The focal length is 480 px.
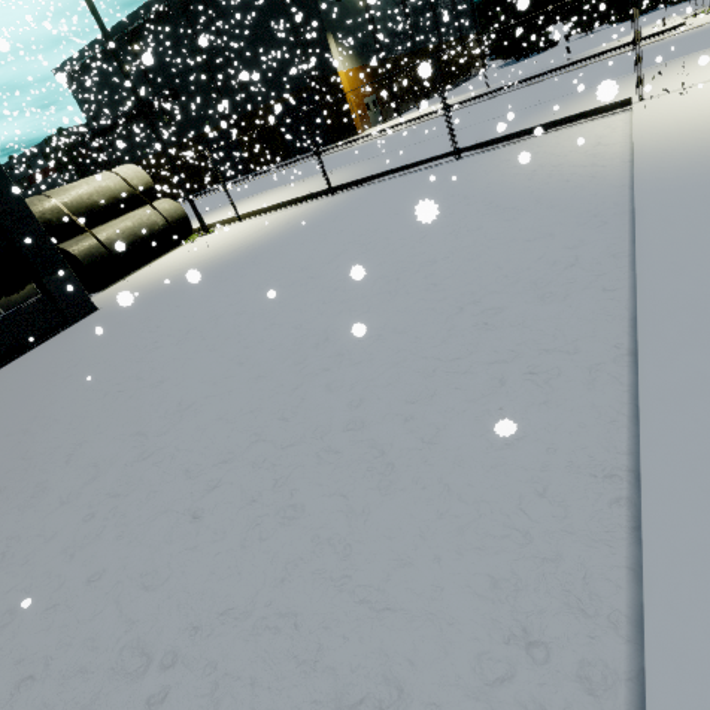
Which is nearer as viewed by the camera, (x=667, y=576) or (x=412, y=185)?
(x=667, y=576)

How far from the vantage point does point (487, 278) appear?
22.1ft

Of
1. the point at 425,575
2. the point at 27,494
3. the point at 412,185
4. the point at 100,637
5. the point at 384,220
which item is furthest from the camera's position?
the point at 412,185

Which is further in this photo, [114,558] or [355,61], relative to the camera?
[355,61]

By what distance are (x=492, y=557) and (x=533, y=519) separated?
38 cm

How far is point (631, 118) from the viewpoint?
12.1 metres

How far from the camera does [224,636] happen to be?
323 centimetres

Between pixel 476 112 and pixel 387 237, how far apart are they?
68.0ft

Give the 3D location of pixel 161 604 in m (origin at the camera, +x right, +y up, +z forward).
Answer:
(-1.47, -1.91, 3.66)

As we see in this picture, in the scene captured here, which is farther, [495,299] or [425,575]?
[495,299]

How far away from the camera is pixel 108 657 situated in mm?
3432

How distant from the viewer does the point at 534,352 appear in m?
4.77

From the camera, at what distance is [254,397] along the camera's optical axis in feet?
20.1

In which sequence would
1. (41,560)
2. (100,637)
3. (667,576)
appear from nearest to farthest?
(667,576) → (100,637) → (41,560)

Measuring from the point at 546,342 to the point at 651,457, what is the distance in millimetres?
1981

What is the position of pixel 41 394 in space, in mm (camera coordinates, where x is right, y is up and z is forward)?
(-6157, -781, 9510)

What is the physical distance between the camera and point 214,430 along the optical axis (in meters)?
5.76

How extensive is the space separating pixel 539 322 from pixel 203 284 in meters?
9.93

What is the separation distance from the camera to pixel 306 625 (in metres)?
3.07

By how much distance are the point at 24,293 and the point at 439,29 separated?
6383 centimetres

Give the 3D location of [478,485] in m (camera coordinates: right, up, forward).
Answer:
(0.93, -0.98, 3.55)

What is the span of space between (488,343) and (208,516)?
335cm

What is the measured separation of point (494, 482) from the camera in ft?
11.6
